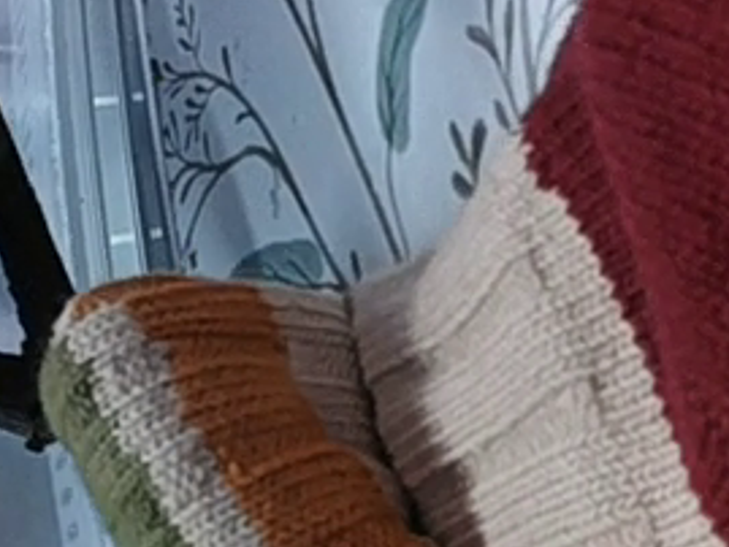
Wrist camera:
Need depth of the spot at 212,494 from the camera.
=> 0.085 m or so.
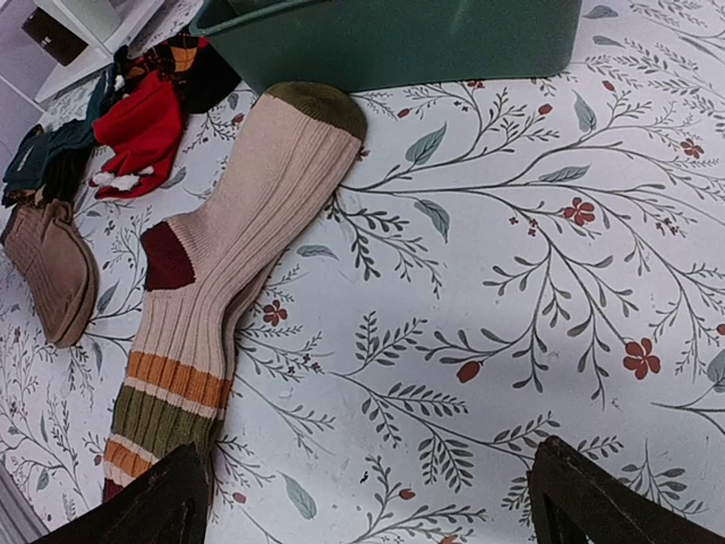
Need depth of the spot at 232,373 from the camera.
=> 0.190 m or so.
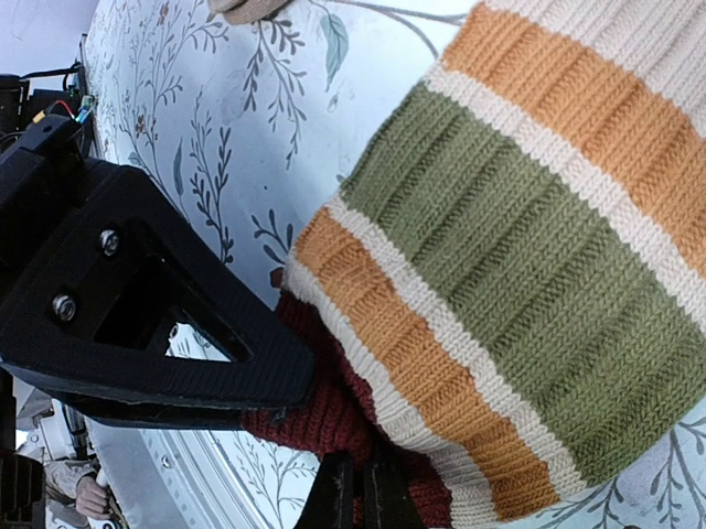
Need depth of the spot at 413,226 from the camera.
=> 0.076 m or so.
